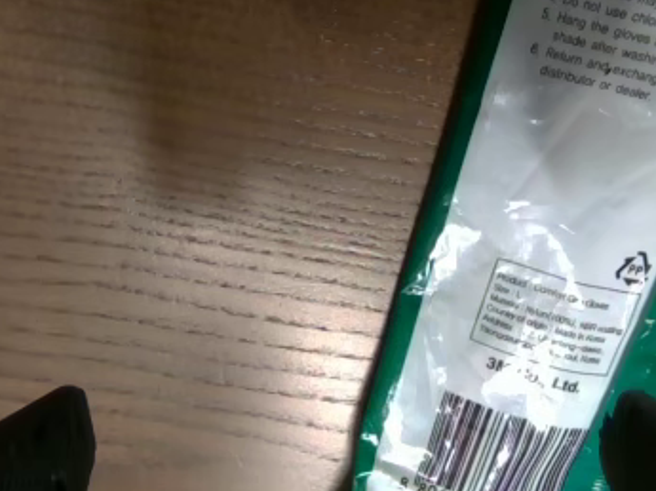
**Question:** In the camera's picture, would you move the gripper up or down to point at the barcode?
A. up
B. down
**Answer:** B

**Question:** left shift needed to align gripper with the barcode?
A. No
B. Yes
**Answer:** A

**Question:** How much more must the gripper move forward for its fingers to be level with the barcode?
A. 4 centimetres
B. 2 centimetres
**Answer:** A

